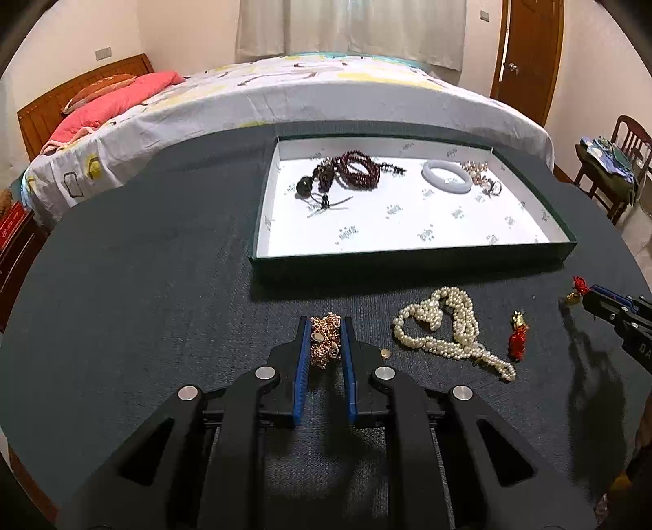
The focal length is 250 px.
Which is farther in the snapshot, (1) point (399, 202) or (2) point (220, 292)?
(1) point (399, 202)

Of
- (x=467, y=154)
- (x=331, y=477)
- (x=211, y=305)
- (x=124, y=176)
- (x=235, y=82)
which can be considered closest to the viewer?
(x=331, y=477)

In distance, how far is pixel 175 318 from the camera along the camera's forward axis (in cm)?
16.5

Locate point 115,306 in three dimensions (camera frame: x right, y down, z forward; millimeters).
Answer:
(-194, 40, 169)

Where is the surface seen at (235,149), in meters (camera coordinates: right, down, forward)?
(-0.153, -0.192, 0.375)

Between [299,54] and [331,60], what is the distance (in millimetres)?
526

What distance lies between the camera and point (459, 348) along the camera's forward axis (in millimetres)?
145

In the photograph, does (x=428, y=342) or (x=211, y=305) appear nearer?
(x=428, y=342)

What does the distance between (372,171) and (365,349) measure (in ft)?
0.769

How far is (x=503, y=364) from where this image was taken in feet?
0.429

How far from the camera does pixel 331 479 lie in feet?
0.328

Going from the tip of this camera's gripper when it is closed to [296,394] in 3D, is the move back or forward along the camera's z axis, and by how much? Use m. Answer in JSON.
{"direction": "back", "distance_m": 0.061}

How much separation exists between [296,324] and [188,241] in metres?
0.142

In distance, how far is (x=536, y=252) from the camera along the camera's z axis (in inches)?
6.82

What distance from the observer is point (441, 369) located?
0.141 metres

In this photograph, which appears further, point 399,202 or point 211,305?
point 399,202

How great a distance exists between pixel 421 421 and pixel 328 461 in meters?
0.090

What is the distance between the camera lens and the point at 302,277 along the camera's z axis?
0.563ft

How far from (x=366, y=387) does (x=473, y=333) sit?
0.375ft

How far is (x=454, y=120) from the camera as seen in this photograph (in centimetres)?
46.3

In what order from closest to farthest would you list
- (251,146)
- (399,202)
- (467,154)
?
(399,202) → (467,154) → (251,146)

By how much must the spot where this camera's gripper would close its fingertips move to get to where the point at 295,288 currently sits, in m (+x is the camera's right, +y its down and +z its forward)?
(-0.022, -0.016, 0.053)

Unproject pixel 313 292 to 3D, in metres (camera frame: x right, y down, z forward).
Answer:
(-0.010, 0.021, 0.182)

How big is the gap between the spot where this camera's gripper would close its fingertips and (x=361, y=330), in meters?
0.041

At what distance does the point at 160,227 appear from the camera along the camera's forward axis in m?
0.235

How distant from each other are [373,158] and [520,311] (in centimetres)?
25.8

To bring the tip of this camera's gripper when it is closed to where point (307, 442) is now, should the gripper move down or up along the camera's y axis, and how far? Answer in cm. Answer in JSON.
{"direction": "down", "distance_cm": 6.6}
